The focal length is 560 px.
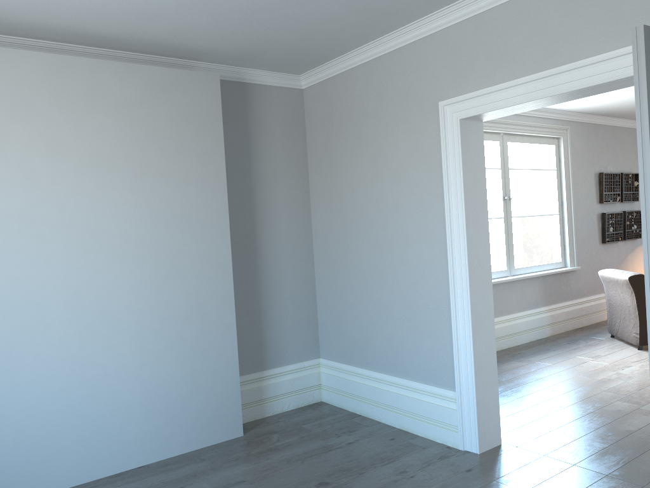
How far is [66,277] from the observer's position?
3.39 m

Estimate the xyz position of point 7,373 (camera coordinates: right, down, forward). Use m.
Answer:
(-1.80, 0.75, 3.20)

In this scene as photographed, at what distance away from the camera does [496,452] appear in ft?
11.4

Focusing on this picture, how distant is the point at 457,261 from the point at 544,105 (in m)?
1.04

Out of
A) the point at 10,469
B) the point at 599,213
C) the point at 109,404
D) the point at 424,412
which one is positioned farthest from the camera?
the point at 599,213

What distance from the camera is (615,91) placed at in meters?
6.09

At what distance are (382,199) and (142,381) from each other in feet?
6.71

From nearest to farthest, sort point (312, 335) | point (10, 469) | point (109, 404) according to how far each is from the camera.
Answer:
point (10, 469)
point (109, 404)
point (312, 335)

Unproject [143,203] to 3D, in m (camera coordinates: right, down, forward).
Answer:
(-1.19, -0.24, 3.68)

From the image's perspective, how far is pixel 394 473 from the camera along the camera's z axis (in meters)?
3.29

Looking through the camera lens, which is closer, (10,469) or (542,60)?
(542,60)

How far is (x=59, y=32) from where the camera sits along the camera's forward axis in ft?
11.2

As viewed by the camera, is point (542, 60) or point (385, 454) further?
point (385, 454)

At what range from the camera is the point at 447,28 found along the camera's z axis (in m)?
3.50

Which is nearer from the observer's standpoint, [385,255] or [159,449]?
[159,449]

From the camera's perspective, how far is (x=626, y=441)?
3526 millimetres

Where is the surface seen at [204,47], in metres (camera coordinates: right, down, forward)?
(-0.82, -1.31, 3.85)

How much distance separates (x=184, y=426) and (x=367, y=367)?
1.41 meters

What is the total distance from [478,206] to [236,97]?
2082 millimetres

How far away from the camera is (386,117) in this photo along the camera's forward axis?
13.1ft

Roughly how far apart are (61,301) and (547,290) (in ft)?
18.1

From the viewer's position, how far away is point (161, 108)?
3763mm

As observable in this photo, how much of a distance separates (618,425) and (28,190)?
13.3 feet
